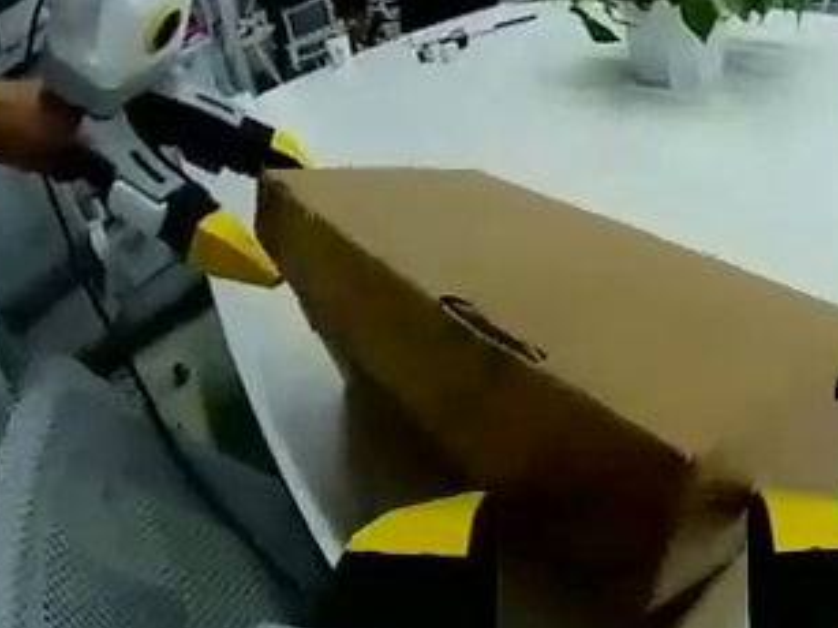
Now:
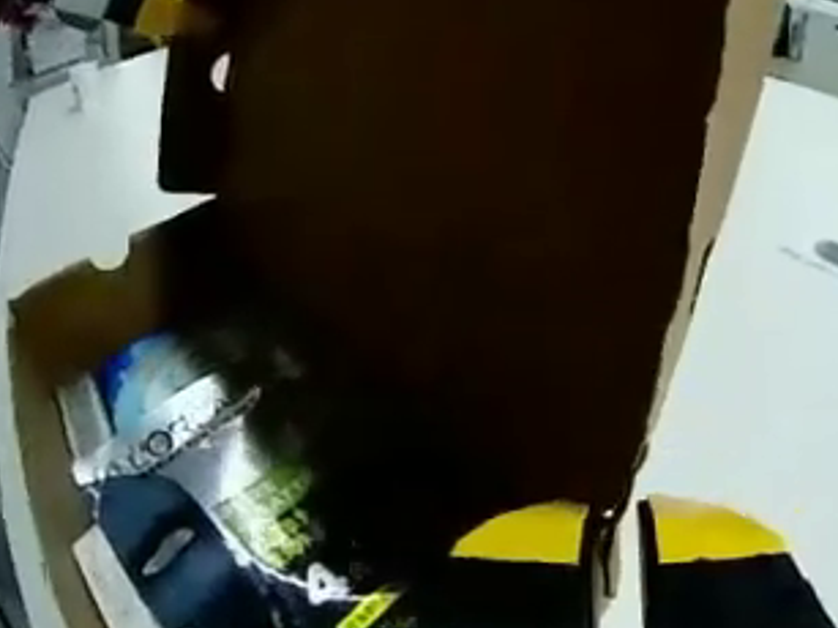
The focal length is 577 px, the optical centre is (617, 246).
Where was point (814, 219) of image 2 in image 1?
out of view
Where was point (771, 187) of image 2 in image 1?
out of view
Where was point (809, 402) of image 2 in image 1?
out of view
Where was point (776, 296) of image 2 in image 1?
out of view
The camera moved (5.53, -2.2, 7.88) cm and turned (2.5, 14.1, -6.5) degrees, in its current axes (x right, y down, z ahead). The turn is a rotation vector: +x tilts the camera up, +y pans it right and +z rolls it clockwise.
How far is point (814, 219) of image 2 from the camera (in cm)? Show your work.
Same point in image 1: out of view, so can't triangulate
Depth by eye ≈ 52.7 cm
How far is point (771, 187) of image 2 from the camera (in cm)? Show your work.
Same point in image 1: out of view, so can't triangulate
Depth by eye ≈ 58.0 cm
